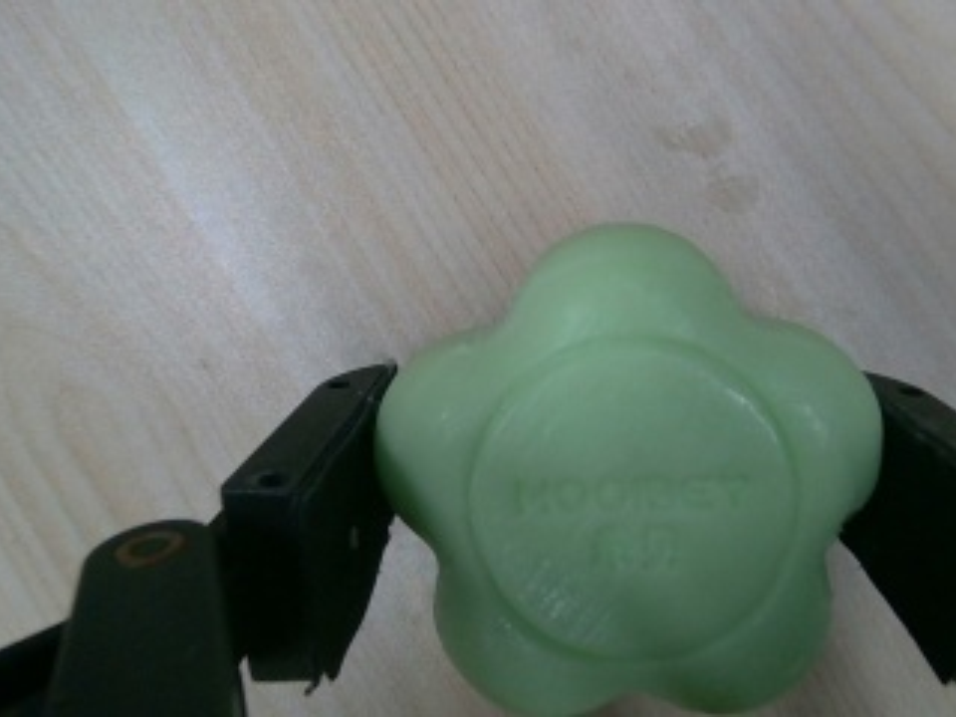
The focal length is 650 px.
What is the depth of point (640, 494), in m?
0.06
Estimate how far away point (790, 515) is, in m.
0.06
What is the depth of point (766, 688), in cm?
6.6
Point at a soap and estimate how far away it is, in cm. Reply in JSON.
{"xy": [625, 440], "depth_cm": 6.3}
